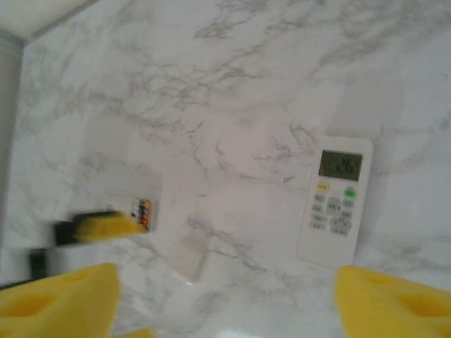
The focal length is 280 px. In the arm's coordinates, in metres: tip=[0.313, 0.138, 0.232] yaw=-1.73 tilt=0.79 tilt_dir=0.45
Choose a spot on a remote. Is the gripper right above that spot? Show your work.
Remote: pixel (342, 165)
Going straight down, the gripper lands at: (334, 243)
Error right in the picture ≈ 0.012 m
Error up in the picture ≈ 0.076 m
Picture right, in the arm's axes = (cos(yaw), sin(yaw)) = (cos(-1.73), sin(-1.73)) = (-0.159, -0.987)
Picture up, in the arm's axes = (-sin(yaw), cos(yaw)) = (0.987, -0.159)
Move = error right × picture right + error up × picture up = 0.012 × (-0.159, -0.987) + 0.076 × (0.987, -0.159) = (0.073, -0.024) m
Goal = tip + move = (0.313, 0.138) + (0.073, -0.024) = (0.386, 0.114) m
Length of the move = √(0.073² + (-0.024)²) = 0.077 m
Lined up (within 0.02 m)? 0.077 ≥ 0.02, so no
